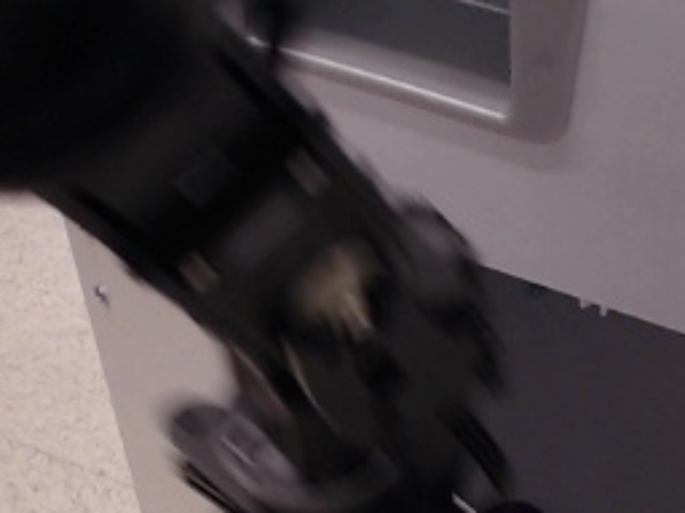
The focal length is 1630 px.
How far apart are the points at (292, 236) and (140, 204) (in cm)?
2.7
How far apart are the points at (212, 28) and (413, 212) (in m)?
0.114
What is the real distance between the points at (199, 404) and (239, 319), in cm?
13.3
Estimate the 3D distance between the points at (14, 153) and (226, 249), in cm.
4.3
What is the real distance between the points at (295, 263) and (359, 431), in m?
0.050
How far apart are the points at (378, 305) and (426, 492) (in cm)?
9.9
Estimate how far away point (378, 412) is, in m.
0.300
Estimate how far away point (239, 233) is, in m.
0.246
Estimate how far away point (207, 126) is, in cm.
23.4
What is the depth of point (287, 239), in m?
0.254
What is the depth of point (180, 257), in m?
0.247
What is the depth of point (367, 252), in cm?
26.9
